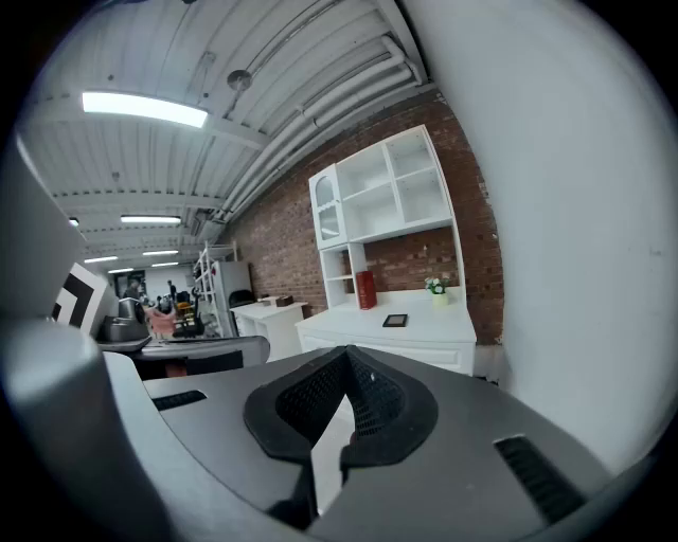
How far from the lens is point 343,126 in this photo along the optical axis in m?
1.340

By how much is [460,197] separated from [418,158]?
0.420 metres

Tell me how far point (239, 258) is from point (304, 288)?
2063 millimetres

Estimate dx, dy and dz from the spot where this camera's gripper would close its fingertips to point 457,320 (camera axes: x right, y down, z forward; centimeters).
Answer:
(53.0, 18.3, 53.4)

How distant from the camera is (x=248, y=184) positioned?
2015 mm

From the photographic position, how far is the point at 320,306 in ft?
5.822

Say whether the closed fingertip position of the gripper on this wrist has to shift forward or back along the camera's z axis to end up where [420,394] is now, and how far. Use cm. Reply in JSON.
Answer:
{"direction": "back", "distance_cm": 5.8}

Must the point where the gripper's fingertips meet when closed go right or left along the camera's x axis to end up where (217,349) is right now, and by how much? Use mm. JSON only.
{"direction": "left", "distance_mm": 80}

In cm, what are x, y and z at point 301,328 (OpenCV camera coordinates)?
(-28.6, 38.1, 97.6)

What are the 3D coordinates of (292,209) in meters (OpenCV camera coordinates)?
(-0.668, -0.776, 1.897)

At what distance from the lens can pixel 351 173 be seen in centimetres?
124.1

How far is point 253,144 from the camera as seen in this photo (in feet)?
4.745

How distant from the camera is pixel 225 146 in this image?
58.69 inches

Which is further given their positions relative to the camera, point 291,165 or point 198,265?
point 198,265

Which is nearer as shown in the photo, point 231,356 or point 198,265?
point 231,356

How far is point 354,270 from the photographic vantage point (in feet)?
3.773

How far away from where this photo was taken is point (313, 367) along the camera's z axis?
7.2cm

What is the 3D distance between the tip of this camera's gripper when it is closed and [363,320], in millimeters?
853

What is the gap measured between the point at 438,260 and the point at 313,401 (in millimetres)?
1236

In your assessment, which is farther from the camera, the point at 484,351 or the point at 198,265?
the point at 198,265

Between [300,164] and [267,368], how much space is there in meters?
2.273

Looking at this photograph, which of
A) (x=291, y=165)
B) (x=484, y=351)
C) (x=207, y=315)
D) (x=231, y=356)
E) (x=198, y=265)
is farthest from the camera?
(x=198, y=265)

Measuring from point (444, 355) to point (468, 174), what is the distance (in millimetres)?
1189

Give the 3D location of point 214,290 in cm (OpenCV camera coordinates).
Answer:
(-243.8, 38.4, 246.6)

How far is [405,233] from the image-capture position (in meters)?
1.097

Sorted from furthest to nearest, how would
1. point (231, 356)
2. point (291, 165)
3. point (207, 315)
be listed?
point (207, 315) → point (291, 165) → point (231, 356)

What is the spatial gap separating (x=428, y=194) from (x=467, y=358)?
103.9 cm
